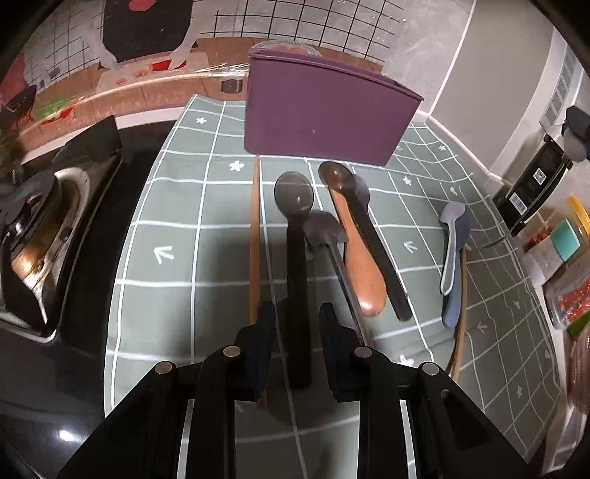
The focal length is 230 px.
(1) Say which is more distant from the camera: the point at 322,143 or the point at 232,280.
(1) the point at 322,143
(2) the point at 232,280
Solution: (1)
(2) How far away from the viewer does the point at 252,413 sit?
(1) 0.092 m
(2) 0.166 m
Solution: (1)
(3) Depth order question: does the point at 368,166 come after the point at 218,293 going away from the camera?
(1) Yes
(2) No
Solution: (1)
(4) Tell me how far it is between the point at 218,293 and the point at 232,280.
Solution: 0.012 m
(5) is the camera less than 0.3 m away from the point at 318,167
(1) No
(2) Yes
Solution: (2)
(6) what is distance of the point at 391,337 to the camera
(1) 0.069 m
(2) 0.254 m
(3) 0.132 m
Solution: (3)
